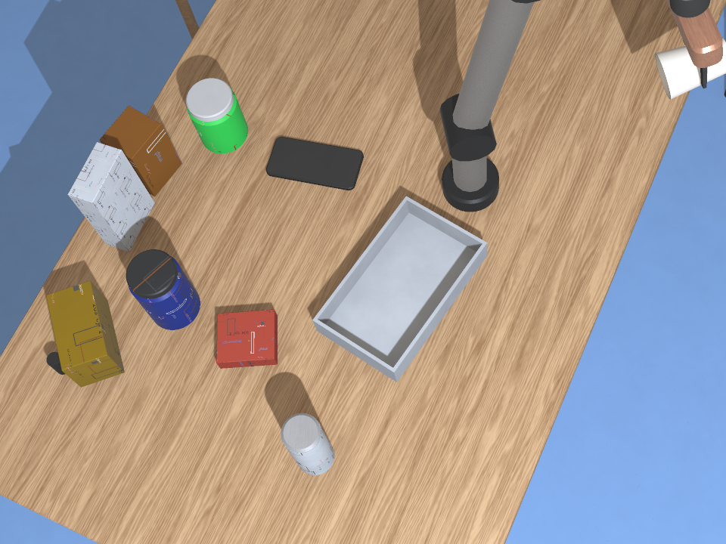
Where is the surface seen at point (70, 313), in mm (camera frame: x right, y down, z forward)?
(-422, 60, 1565)

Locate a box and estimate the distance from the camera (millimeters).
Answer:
[144,148], 1622 millimeters

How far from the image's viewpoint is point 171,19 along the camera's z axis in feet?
9.679

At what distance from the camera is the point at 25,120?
2.870 meters

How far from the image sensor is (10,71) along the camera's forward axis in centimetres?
294.1

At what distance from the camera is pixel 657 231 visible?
2.539 m

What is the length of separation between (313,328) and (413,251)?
189 millimetres

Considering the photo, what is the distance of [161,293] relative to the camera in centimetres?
150.6

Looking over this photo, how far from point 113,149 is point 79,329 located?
10.33 inches

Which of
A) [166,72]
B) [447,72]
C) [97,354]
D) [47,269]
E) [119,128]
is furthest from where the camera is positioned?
[166,72]

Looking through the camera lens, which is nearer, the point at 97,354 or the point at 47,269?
the point at 97,354

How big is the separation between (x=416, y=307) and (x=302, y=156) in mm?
314

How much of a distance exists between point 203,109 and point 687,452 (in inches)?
52.09

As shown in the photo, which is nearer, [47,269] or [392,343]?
[392,343]

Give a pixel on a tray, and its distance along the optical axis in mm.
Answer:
(401, 288), 1605 mm

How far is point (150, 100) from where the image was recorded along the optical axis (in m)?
2.850

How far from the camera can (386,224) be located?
5.263 feet

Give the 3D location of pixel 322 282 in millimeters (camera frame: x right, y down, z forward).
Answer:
(-61, 15, 1627)

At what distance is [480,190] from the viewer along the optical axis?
162.0cm
